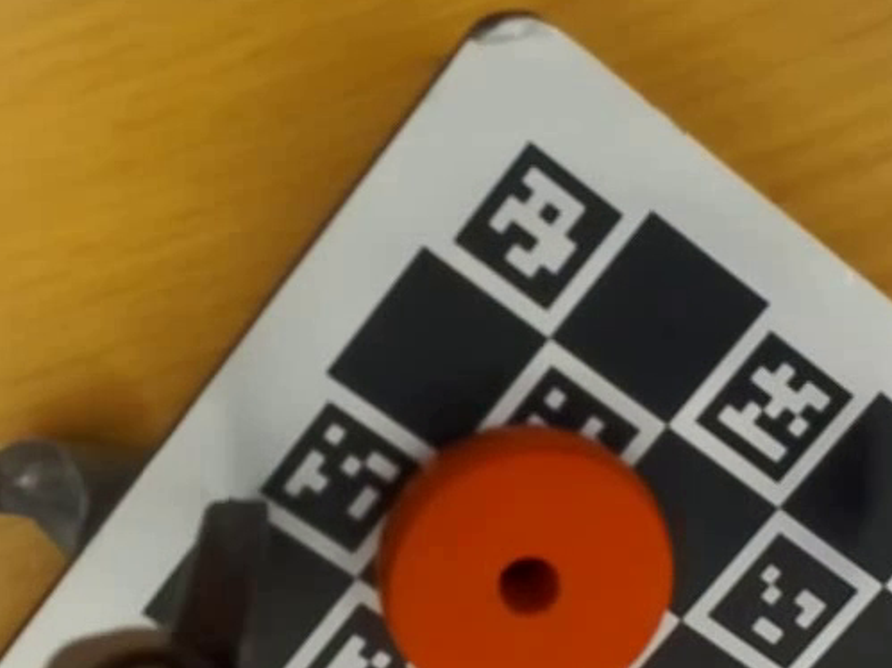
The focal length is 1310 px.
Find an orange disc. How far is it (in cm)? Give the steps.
Pixel: (526, 554)
Opposite edges: (383, 592), (669, 545)
Size in pixels = √((669 − 383)² + (592 − 545)²) = 290 px
Actual size ≈ 3.6 cm
Distance from the camera = focal length × actual size ÷ size in pixels = 1310 × 3.6 ÷ 290 = 16.3 cm
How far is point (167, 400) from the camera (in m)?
0.18
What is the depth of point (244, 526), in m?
0.14
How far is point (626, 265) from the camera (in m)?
0.16
